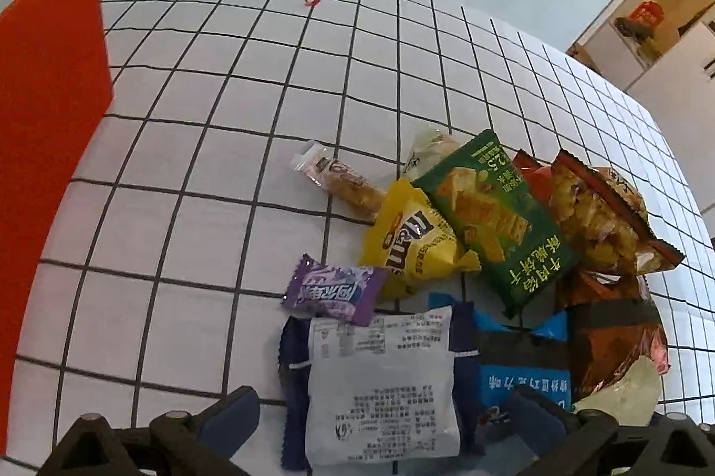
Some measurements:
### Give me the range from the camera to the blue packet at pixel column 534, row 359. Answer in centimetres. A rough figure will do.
16 centimetres

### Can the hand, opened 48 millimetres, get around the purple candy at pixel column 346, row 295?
yes

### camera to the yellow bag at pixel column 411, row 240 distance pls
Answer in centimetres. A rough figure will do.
17 centimetres

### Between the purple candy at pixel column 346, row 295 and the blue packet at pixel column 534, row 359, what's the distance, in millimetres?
84 millimetres

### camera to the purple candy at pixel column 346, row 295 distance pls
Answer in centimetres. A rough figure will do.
16 centimetres

